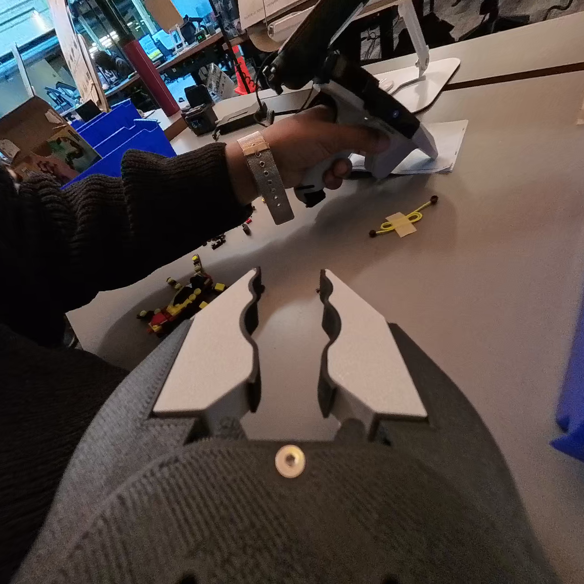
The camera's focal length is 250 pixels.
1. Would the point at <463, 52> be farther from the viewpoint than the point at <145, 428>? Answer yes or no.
Yes.
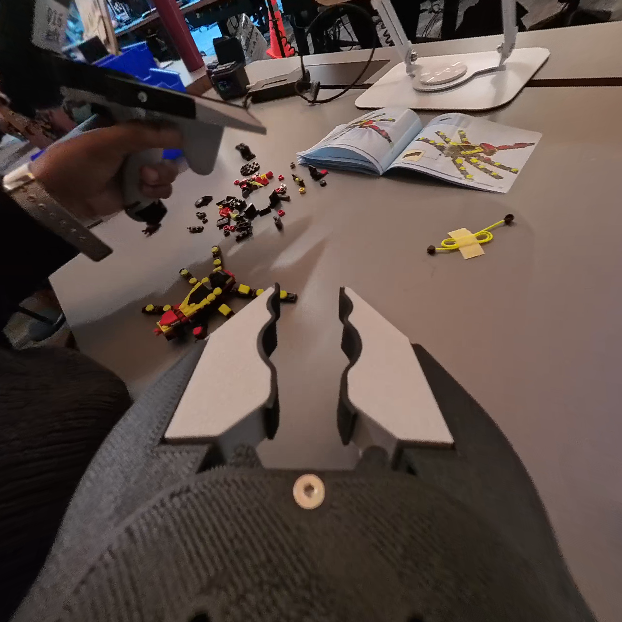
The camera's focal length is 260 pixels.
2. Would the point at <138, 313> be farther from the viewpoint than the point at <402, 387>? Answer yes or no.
Yes.
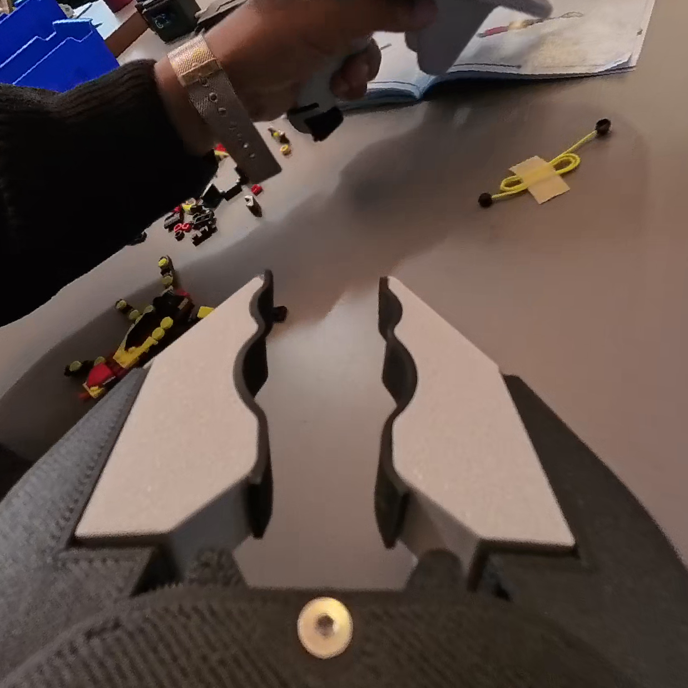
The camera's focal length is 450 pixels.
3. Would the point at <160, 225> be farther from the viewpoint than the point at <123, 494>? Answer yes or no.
Yes.
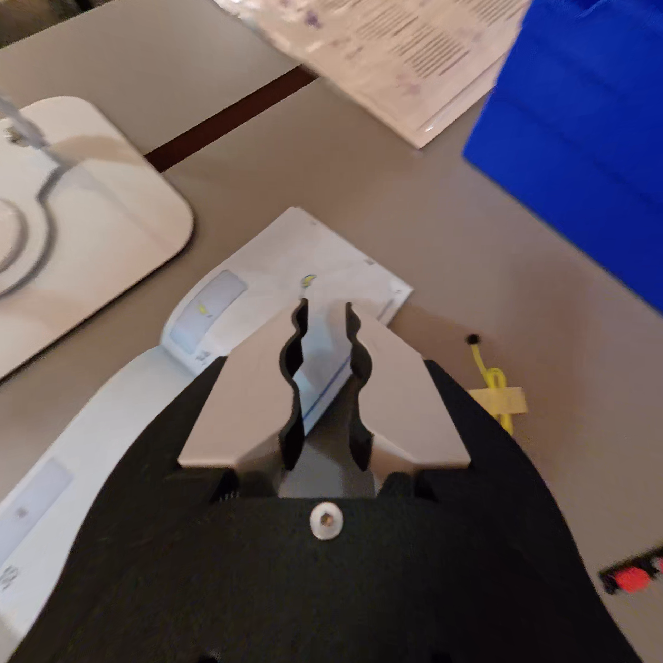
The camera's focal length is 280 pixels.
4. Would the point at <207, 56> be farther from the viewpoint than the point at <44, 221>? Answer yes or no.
Yes.
